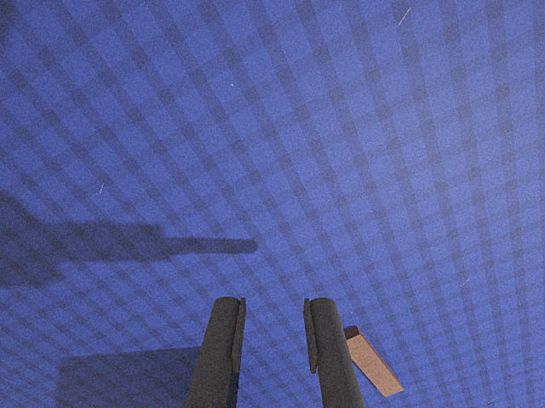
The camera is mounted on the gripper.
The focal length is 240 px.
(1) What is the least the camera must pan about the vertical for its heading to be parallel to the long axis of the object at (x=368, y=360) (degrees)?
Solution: approximately 31°
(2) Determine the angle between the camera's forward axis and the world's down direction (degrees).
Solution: approximately 25°
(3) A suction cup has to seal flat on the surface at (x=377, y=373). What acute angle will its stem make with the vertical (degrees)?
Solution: approximately 0°
